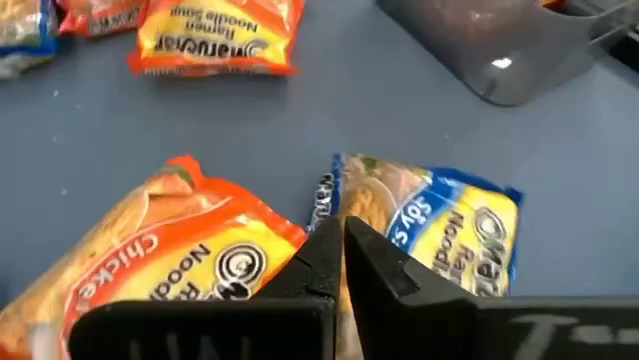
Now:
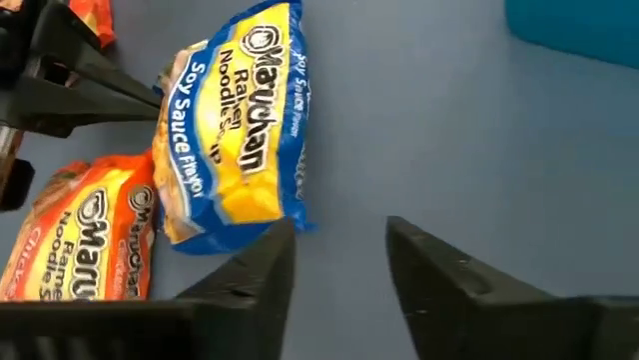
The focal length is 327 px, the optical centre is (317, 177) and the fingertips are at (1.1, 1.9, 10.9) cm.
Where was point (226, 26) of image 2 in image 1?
[443, 173]
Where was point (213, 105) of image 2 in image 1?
[426, 257]
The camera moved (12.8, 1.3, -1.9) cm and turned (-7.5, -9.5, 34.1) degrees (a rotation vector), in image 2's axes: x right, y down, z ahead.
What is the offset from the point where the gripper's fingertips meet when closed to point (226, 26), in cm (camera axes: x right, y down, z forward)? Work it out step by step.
In image 1: (443, 173)
Lens distortion: small
Without the rotation = (443, 173) rotated by (7.5, 9.5, -34.1) degrees = (471, 36)
Disparity in x = 471 - 226 = 245 px
Pixels from centre = 471 - 317 = 154 px
Depth = (focal length * move right - pixels from centre * move ahead) / disparity = (327 * 12.8 - 154 * (-1.9)) / 245 = (4185.6 - (-292.6)) / 245 = 4478.2 / 245 = 18.3 cm
Right of the camera = (x - centre x) * depth / focal length = (226 - 317) * 18.3 / 327 = -5.1 cm
Down from the camera = (y - centre y) * depth / focal length = (26 - 177) * 18.3 / 327 = -8.5 cm
From the fingertips = (right, down, depth) - fingertips = (-5.1, -8.5, 18.3) - (1.1, 1.9, 10.9) = (-6.2, -10.4, 7.4) cm
Would closing now pinch that exact spot? no
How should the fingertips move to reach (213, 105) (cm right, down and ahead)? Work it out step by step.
In image 1: (426, 257)
Lens distortion: small
Without the rotation = (426, 257) rotated by (7.5, 9.5, -34.1) degrees = (502, 124)
Disparity in x = 502 - 213 = 289 px
Pixels from centre = 502 - 317 = 185 px
Depth = (focal length * move right - pixels from centre * move ahead) / disparity = (327 * 12.8 - 185 * (-1.9)) / 289 = (4185.6 - (-351.5)) / 289 = 4537.1 / 289 = 15.7 cm
Right of the camera = (x - centre x) * depth / focal length = (213 - 317) * 15.7 / 327 = -5.0 cm
Down from the camera = (y - centre y) * depth / focal length = (105 - 177) * 15.7 / 327 = -3.5 cm
From the fingertips = (right, down, depth) - fingertips = (-5.0, -3.5, 15.7) - (1.1, 1.9, 10.9) = (-6.1, -5.4, 4.8) cm
Would closing now pinch that exact spot? no
